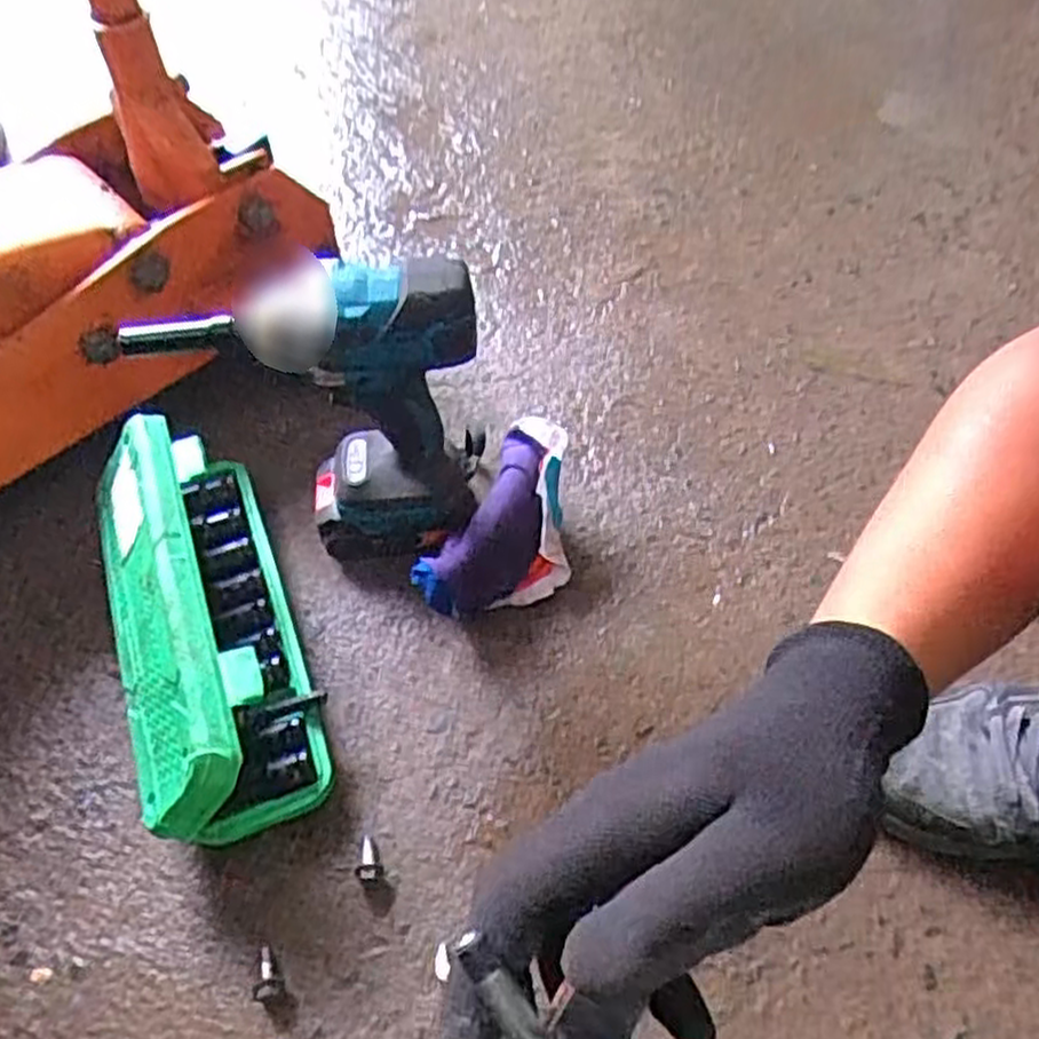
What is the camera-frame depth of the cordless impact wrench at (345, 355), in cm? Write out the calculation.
Edge pixels: (115, 341), (477, 341)
Real size parallel to the image plane ≈ 24.3 cm
Size in the image = 477 - 115 = 362 px
Focal length ≈ 880 px
Depth = focal length × real size / size in the image = 880 × 24.3 / 362 = 59.1 cm
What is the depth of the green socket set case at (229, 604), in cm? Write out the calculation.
Edge pixels: (163, 414), (229, 845)
Real size parallel to the image plane ≈ 29.2 cm
Size in the image = √((229 - 163)² + (845 - 414)²) = 436 px
Depth = focal length × real size / size in the image = 880 × 29.2 / 436 = 58.9 cm
